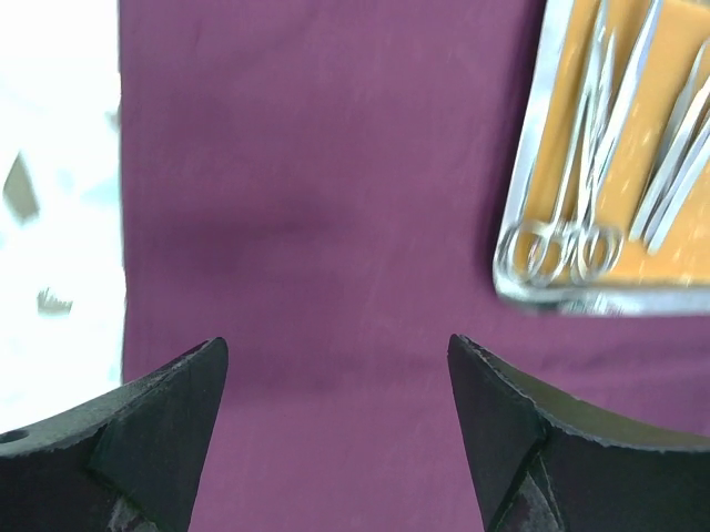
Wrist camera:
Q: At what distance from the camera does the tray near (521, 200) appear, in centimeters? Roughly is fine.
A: 22 cm
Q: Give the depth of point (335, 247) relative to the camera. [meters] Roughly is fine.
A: 0.21 m
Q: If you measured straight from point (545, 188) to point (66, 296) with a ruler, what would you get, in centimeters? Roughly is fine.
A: 23 cm
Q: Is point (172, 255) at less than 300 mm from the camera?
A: yes
